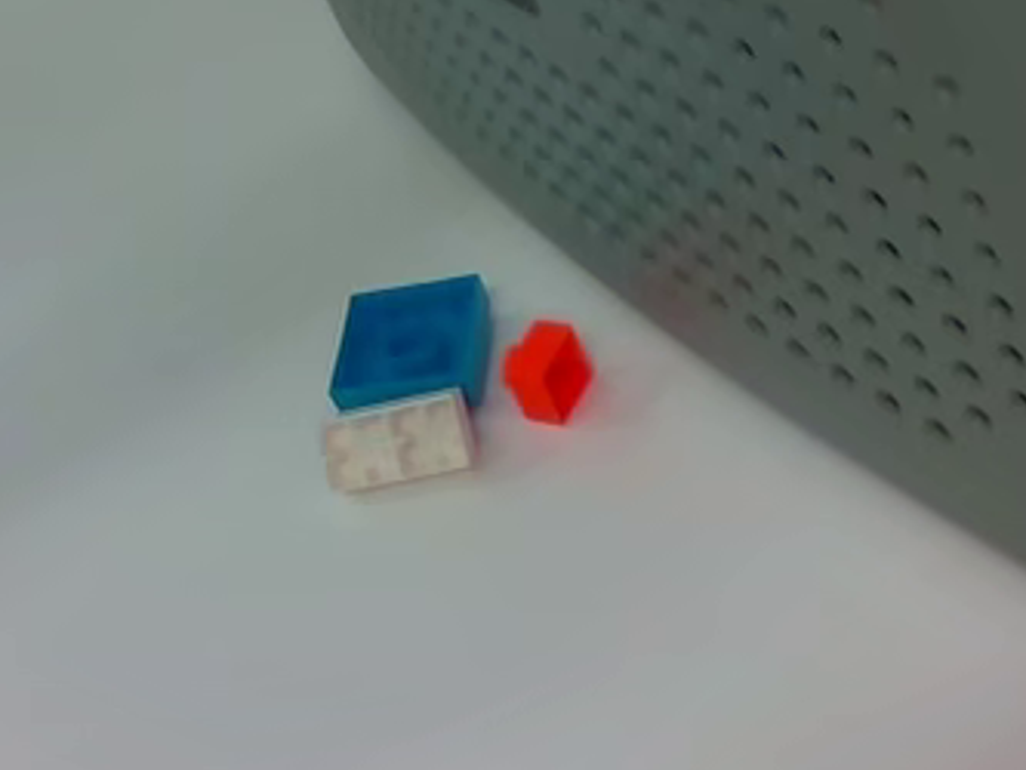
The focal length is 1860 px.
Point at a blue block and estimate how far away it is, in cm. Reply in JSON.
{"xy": [417, 340], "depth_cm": 41.2}
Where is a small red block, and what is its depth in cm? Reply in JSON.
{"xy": [546, 371], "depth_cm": 38.2}
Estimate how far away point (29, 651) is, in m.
0.407
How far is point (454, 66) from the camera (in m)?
0.400
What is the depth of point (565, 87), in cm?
34.4
